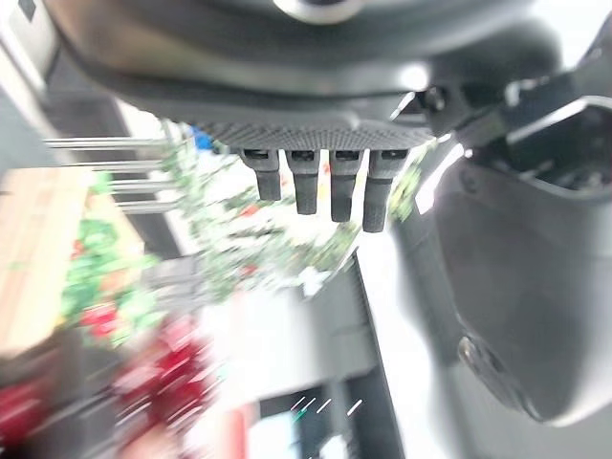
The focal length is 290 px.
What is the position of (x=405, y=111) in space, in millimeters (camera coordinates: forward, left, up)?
(65, -19, 29)

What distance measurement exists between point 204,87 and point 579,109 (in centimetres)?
7.4

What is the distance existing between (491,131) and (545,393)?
75mm

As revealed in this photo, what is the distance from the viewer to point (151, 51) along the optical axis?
0.048 metres

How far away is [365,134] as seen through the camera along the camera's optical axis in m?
0.073

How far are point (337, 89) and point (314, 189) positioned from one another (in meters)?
0.120

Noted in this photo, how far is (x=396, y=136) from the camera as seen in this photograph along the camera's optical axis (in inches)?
2.91

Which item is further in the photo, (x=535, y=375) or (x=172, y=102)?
(x=535, y=375)

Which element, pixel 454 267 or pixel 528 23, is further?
pixel 454 267

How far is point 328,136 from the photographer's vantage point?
0.075m

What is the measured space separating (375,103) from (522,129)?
3.2 centimetres

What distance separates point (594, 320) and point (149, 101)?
0.106 m

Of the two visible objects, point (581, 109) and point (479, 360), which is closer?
point (581, 109)

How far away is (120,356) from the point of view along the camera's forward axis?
0.721 ft

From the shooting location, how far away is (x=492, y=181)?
0.069 metres

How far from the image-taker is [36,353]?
188mm

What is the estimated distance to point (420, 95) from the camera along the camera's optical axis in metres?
0.061

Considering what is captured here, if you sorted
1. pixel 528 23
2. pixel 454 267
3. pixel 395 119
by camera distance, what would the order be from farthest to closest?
pixel 454 267, pixel 395 119, pixel 528 23

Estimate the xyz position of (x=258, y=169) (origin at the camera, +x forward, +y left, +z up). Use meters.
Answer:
(0.132, 0.028, 0.032)

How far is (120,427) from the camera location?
19.4 centimetres

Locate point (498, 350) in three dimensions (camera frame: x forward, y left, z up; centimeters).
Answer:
(9.0, -5.6, -3.5)

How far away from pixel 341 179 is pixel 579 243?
0.104m

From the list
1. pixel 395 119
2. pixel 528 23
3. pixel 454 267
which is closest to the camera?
pixel 528 23
